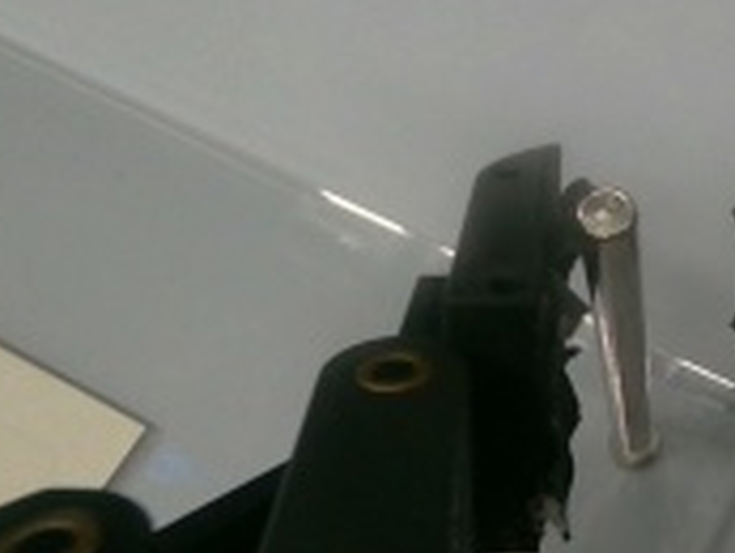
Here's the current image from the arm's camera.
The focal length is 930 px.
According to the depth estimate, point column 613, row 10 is 19 cm from the camera.
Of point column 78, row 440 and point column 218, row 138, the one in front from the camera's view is point column 78, row 440.
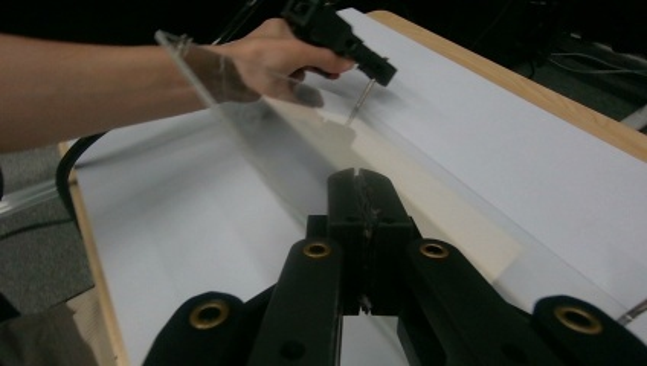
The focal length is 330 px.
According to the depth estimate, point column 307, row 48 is 32 cm from the camera.
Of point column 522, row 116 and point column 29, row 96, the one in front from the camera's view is point column 29, row 96.
